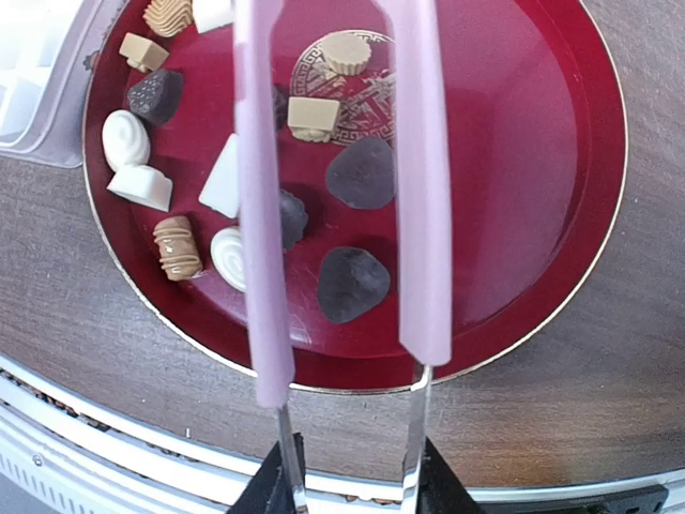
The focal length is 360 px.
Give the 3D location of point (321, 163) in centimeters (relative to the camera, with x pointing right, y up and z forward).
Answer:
(-1.3, 4.5, 17.7)

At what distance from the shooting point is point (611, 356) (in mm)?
180

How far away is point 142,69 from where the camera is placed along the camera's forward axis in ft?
0.552

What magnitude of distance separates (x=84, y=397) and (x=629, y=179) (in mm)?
381

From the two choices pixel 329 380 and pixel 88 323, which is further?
pixel 88 323

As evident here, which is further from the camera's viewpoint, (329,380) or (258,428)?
(258,428)

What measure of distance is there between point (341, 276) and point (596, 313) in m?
0.154

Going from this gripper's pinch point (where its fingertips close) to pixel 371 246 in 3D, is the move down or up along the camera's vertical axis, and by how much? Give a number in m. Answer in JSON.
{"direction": "up", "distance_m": 0.058}

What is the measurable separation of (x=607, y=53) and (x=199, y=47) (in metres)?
0.238

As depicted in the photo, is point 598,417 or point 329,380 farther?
point 598,417

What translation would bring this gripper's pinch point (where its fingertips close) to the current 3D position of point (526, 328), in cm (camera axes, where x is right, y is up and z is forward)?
(8.3, 2.0, 6.4)

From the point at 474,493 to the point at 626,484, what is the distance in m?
0.137

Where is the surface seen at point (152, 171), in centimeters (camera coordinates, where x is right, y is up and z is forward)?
(-9.6, 4.0, 15.7)

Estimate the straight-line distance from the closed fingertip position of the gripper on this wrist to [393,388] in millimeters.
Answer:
65

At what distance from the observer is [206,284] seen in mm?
178

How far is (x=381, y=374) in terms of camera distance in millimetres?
164

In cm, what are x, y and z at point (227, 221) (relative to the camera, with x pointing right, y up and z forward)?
(-6.1, 1.7, 17.8)

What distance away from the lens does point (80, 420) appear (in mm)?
184

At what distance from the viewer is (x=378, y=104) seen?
176 millimetres

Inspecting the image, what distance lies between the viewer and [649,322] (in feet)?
0.588

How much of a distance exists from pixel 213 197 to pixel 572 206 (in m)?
0.189

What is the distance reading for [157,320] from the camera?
7.18 inches

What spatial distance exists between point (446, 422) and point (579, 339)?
0.302ft

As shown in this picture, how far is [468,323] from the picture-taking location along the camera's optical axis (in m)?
0.177

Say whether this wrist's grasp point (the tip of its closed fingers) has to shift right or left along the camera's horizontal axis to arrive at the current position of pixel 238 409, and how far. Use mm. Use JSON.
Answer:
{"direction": "left", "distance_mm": 62}
